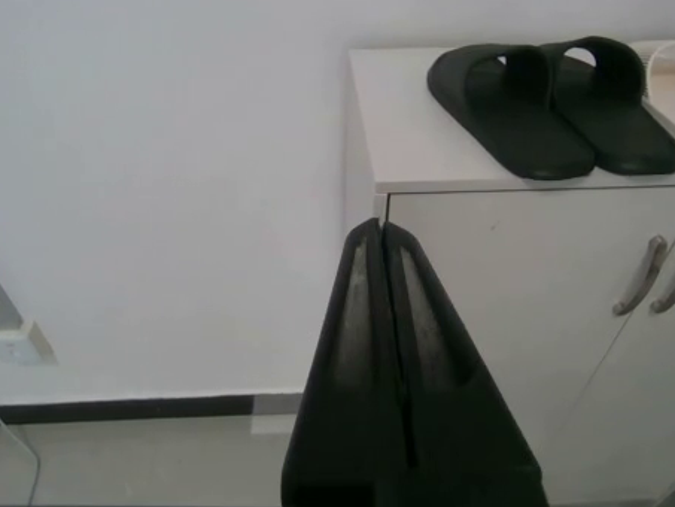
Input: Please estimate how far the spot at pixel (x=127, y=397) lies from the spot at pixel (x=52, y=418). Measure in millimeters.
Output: Around 145 mm.
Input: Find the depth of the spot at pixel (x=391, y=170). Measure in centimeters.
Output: I'd estimate 30.3 cm.
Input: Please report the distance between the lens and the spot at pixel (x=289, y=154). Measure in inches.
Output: About 21.8 in from the camera.
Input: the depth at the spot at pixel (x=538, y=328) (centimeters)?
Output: Roughly 40.3 cm.
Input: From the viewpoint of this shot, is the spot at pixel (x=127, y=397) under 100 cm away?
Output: Yes.
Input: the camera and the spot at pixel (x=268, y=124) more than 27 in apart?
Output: No.
